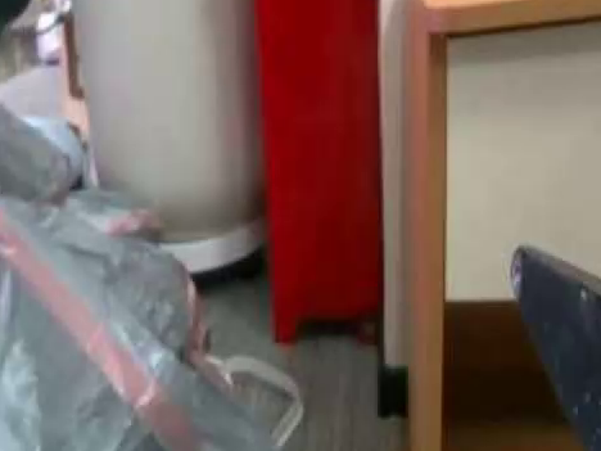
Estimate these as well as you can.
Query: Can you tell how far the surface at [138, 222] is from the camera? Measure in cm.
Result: 104.1 cm
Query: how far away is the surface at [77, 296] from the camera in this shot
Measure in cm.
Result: 58.4 cm
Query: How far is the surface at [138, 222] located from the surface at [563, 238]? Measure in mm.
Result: 725 mm
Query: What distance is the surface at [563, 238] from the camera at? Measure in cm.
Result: 47.9 cm
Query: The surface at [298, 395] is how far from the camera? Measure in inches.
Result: 36.3 in
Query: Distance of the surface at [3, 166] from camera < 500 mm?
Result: no
